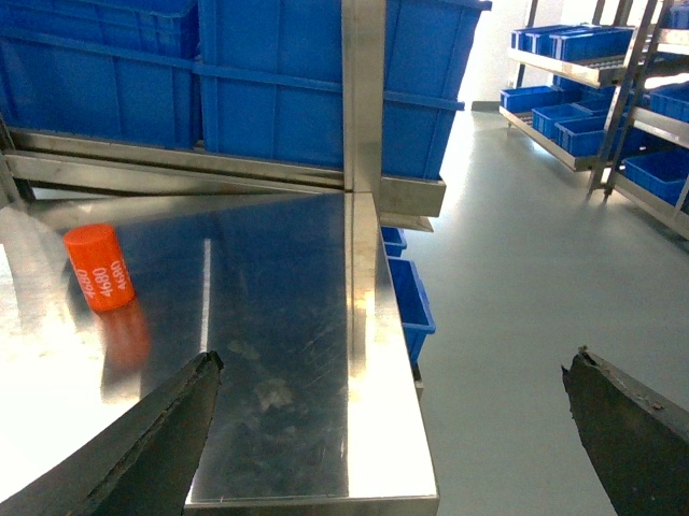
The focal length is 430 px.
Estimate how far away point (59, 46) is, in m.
0.75
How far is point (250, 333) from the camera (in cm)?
43.4
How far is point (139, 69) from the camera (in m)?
0.77
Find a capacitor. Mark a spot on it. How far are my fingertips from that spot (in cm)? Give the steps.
Where the fingertips would meet: pixel (391, 363), depth ≈ 10.1 cm
Capacitor: pixel (100, 268), depth ≈ 43.9 cm
Forward = object depth − fingertip depth = 43.9 − 10.1 = 33.8 cm
Right of the fingertips ≈ -27.0 cm
Down from the fingertips ≈ -2.2 cm
Total distance = √(forward² + right² + down²) = √(33.8² + (-27.0)² + (-2.2)²) = 43.3 cm
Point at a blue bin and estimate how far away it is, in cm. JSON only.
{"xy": [409, 302], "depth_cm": 125.3}
